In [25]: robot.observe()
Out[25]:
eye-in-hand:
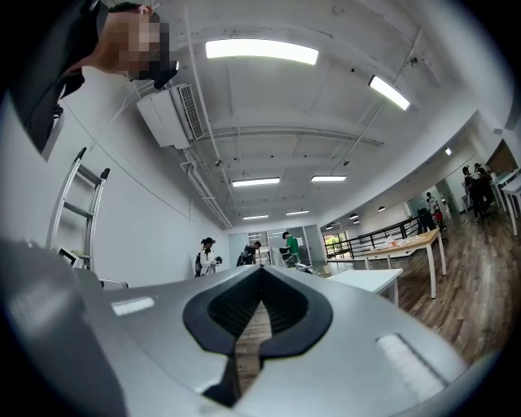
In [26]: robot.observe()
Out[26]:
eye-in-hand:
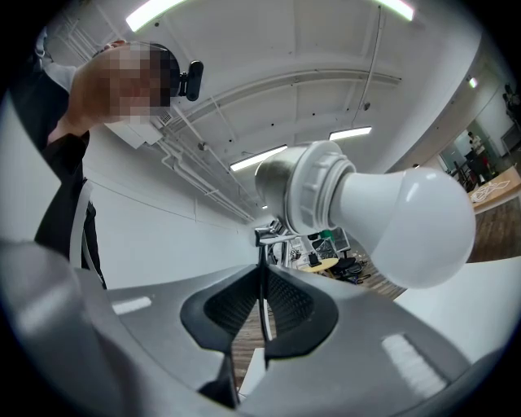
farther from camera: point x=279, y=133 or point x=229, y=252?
point x=229, y=252

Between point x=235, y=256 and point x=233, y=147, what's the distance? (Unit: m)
3.38 meters

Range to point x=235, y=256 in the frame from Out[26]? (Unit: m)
3.92 meters

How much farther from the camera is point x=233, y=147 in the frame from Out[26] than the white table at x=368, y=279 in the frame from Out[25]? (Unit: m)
2.16 meters

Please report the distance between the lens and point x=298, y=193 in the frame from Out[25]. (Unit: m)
5.83 meters

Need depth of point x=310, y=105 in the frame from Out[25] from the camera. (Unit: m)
1.91 meters

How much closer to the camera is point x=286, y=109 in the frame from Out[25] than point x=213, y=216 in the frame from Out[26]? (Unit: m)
1.52 meters

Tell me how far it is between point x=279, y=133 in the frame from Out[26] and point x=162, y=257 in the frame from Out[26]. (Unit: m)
3.53 meters

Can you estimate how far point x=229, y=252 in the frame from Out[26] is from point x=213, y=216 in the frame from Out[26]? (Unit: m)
1.26 meters

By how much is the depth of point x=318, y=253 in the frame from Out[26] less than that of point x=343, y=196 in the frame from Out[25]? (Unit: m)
2.66 meters

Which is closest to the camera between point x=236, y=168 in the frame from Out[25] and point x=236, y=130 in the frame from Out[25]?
point x=236, y=130 in the frame from Out[25]

